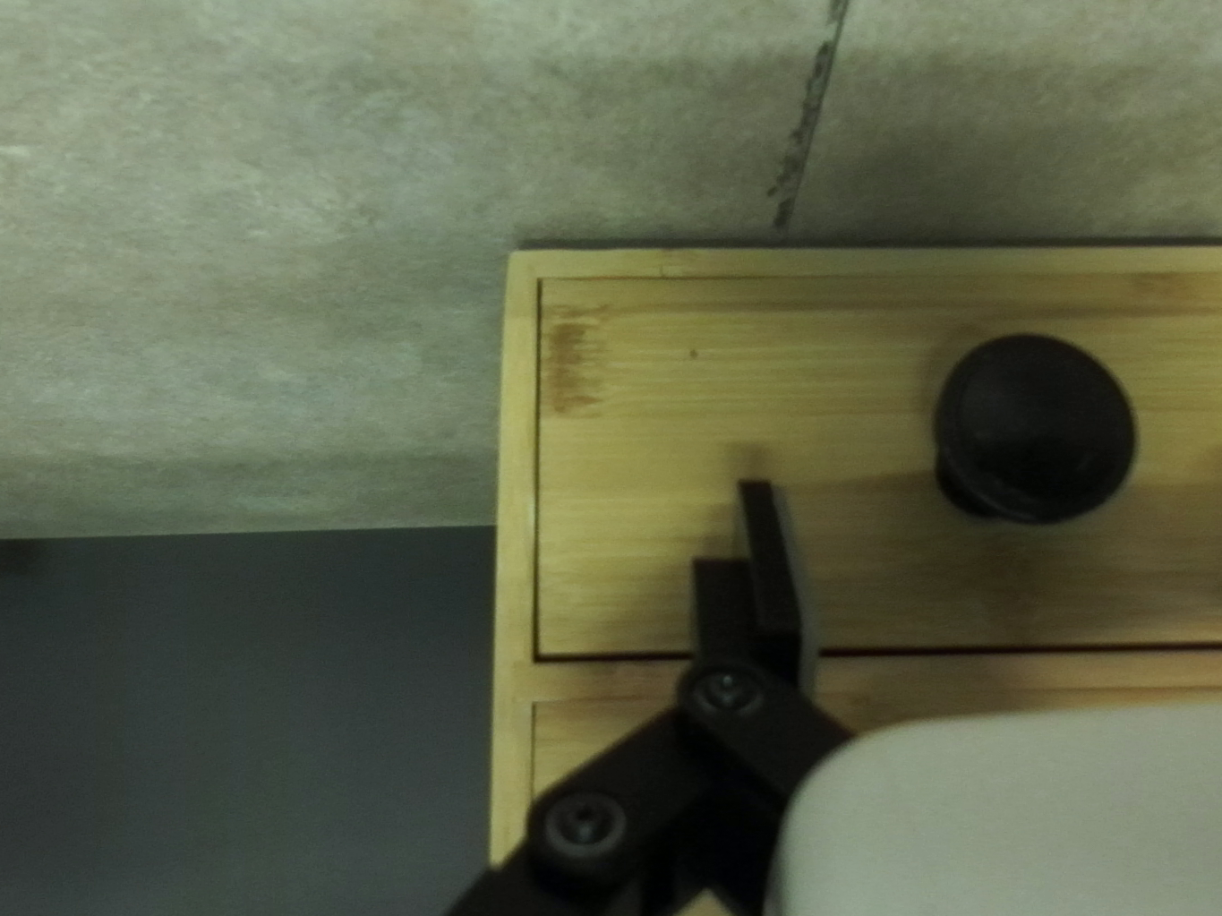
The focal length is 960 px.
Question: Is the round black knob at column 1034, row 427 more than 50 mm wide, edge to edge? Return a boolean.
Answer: false

